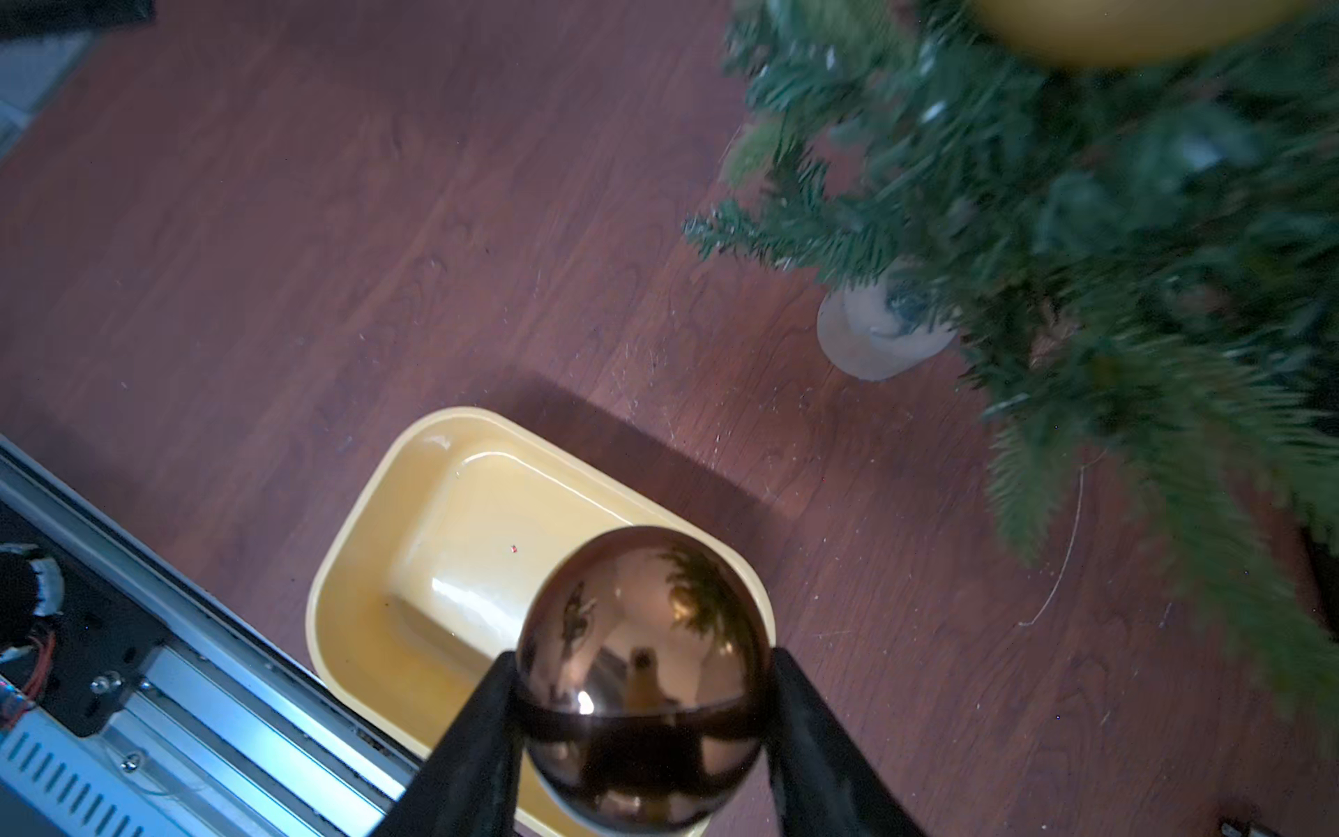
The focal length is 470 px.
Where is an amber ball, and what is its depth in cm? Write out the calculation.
Location: (644, 655)
Edges: (519, 680), (767, 680)
Span in the image = 767 − 519 = 248 px
Physical span ≈ 4.1 cm
Depth = focal length × physical span ÷ span in the image = 470 × 4.1 ÷ 248 = 7.8 cm
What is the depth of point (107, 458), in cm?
33.6
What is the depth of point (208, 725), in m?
0.306
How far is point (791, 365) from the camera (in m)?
0.347
